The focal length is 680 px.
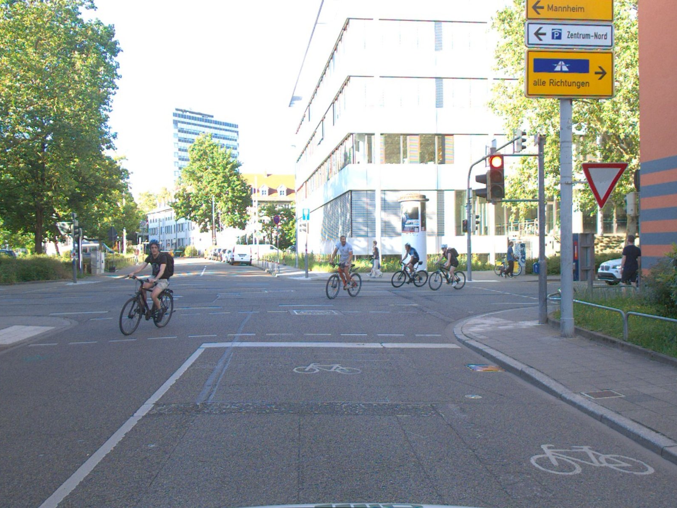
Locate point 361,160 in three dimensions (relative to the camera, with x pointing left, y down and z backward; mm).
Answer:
(-1600, -6264, -47985)

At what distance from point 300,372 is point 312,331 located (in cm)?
430

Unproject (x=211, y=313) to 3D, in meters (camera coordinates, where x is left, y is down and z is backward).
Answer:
(3.06, 1.37, -16.42)

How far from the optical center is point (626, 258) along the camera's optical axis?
1876 centimetres

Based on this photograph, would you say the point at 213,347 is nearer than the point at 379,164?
Yes

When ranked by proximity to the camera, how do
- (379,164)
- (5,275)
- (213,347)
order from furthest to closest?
(379,164) → (5,275) → (213,347)

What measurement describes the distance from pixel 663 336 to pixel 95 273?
4002cm

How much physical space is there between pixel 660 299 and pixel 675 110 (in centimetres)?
629

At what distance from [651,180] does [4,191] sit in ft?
129

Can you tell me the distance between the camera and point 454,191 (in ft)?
158

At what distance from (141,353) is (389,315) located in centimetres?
678

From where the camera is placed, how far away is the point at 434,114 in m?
47.8

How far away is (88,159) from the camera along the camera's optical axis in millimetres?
37113

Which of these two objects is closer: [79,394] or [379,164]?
[79,394]

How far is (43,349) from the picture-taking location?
464 inches

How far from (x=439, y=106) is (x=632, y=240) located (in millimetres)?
30688

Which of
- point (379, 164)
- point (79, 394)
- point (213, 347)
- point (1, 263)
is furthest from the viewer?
point (379, 164)

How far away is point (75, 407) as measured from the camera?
7.12m

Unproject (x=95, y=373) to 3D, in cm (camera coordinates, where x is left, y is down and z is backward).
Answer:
(319, 150, -896)

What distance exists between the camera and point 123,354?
10.6 meters

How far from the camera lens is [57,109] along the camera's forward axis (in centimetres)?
3288

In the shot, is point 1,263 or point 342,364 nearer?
point 342,364

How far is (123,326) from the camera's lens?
1484 cm
